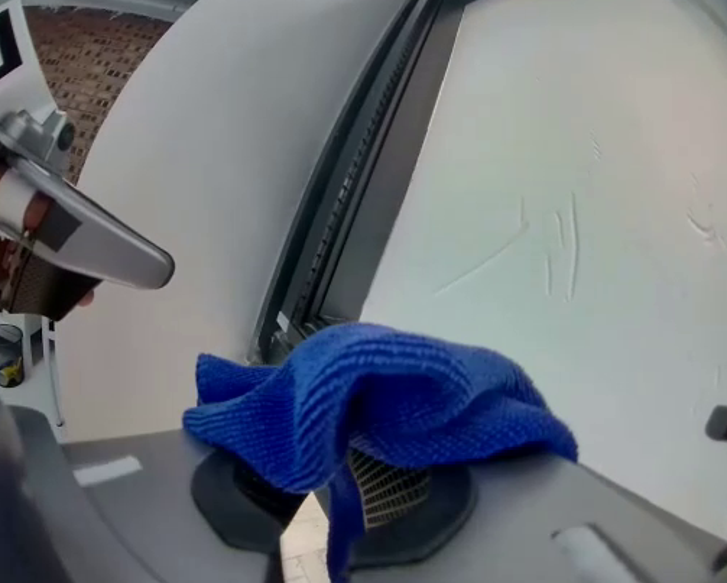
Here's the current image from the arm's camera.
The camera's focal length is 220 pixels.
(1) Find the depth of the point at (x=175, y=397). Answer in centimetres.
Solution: 23.8 cm
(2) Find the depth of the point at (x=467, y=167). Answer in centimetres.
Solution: 20.4 cm
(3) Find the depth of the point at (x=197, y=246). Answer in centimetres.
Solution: 22.3 cm
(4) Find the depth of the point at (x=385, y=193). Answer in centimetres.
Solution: 24.6 cm
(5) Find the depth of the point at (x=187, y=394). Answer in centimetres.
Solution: 24.8 cm
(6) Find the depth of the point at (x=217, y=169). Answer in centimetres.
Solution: 21.5 cm
